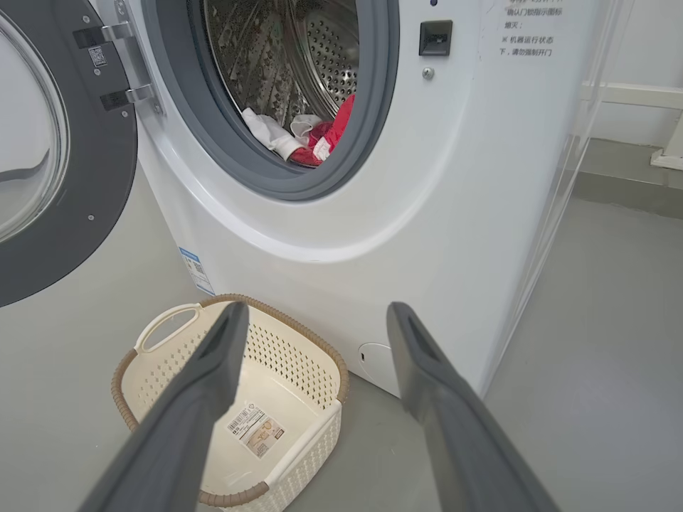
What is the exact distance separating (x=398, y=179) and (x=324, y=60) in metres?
0.517

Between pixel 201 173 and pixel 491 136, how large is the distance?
1.366 feet

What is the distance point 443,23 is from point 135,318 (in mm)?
785

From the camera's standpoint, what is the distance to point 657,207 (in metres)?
0.926

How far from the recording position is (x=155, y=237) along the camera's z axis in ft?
3.289

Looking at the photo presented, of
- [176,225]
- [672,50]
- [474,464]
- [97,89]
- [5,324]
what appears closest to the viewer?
[474,464]

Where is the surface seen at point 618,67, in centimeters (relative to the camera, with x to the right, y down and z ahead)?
(72.3, -49.4, 99.5)

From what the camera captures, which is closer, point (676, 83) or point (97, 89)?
point (97, 89)

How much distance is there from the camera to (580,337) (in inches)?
25.03

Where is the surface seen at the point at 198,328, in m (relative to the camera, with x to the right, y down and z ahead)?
(-0.236, 0.118, 0.544)

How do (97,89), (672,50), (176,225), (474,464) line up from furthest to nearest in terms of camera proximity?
(672,50) > (176,225) > (97,89) > (474,464)

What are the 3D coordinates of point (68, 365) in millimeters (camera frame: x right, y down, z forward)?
(-558, 223, 638)

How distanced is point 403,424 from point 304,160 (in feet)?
1.353

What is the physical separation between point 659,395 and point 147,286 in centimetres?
102.5

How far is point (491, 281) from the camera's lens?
323 mm

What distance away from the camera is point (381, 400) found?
0.547 m

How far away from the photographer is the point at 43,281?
478 millimetres

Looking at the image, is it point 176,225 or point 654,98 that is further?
point 654,98

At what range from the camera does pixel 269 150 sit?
1.714 feet

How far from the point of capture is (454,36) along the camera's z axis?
26.0 centimetres

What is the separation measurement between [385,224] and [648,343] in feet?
1.865

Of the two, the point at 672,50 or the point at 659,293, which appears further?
the point at 672,50

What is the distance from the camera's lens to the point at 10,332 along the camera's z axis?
0.725 m
